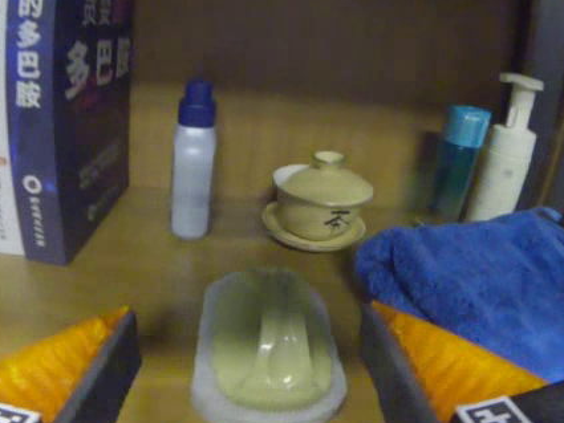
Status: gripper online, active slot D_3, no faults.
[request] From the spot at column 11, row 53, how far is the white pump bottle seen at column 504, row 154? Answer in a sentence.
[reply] The estimated distance from the white pump bottle seen at column 504, row 154 to the spot at column 11, row 53 is 39.4 cm.
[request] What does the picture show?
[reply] A gripper with orange fingers faces a pale green object with a raised handle on a wooden surface, with books, bottles, a lidded cup and a blue cloth around it.
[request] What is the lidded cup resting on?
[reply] The lidded cup is resting on a saucer.
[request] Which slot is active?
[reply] The active slot is D_3.
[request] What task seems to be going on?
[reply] Grasping the handled object
